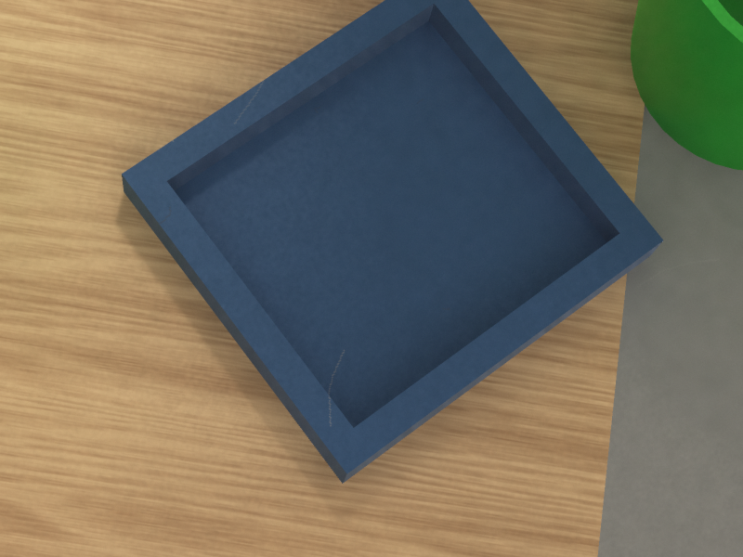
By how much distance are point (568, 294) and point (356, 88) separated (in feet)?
0.255

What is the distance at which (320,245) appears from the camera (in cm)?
43.5

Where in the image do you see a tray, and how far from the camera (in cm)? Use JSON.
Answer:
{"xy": [389, 222], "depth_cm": 43.8}

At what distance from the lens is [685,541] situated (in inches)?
16.76

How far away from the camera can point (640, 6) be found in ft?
1.419

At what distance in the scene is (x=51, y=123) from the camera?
440 mm

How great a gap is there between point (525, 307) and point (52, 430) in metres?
0.119

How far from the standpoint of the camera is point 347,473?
0.409 meters

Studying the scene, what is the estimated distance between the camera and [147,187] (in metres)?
0.423

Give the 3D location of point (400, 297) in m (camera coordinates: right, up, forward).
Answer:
(0.007, -0.005, 0.433)

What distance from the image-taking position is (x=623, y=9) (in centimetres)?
46.4

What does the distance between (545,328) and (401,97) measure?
0.072 metres

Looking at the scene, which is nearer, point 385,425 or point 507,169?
point 385,425

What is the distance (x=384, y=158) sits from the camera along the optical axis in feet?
1.453

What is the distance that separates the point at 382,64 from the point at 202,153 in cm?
5.6

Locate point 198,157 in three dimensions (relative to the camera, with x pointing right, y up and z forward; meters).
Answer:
(-0.043, 0.030, 0.427)

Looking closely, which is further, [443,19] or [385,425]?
[443,19]
